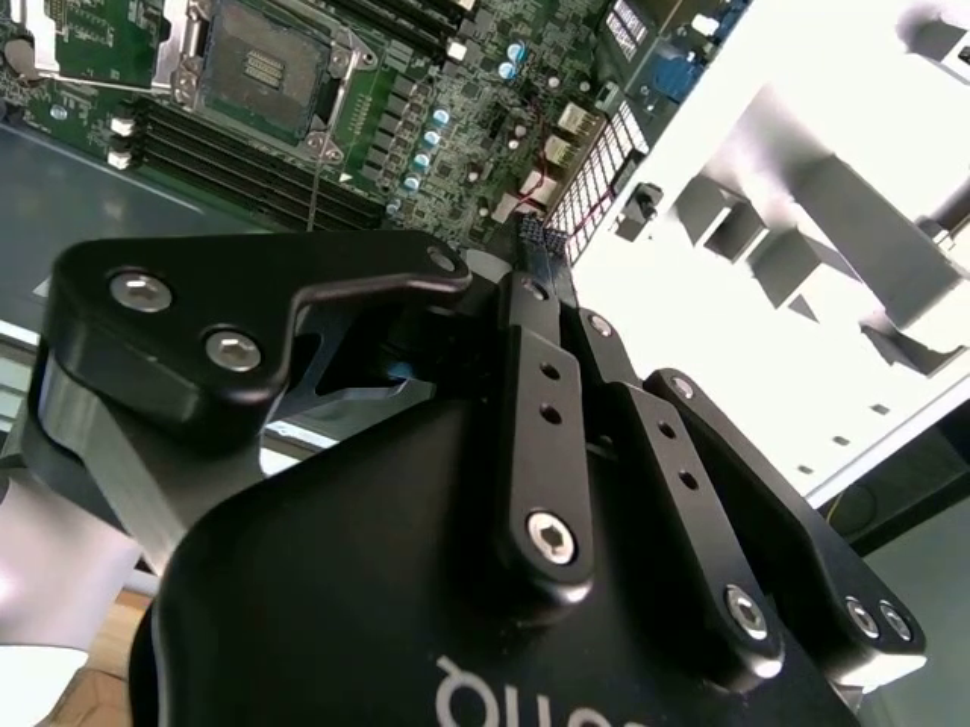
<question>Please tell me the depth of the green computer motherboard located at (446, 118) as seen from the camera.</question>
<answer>31.4 cm</answer>
